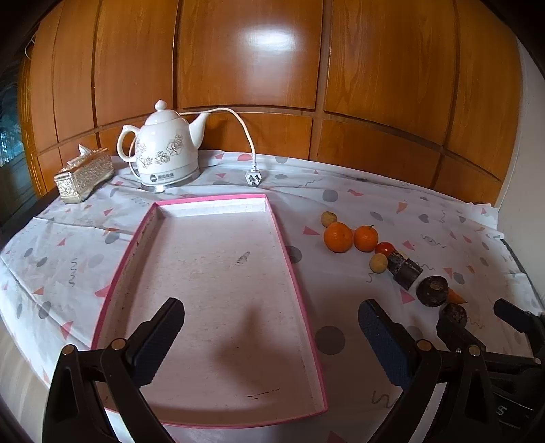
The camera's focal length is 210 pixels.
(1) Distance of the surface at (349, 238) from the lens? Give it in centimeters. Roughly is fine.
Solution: Roughly 27 cm from the viewpoint.
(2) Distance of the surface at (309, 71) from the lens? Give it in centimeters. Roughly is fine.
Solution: Roughly 37 cm from the viewpoint.
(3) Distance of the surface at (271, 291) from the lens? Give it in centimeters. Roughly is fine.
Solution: Roughly 21 cm from the viewpoint.
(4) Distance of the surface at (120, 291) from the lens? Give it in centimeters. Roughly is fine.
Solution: Roughly 18 cm from the viewpoint.
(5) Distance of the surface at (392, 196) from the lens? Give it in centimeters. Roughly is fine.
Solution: Roughly 44 cm from the viewpoint.
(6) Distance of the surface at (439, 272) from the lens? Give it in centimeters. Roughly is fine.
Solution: Roughly 26 cm from the viewpoint.
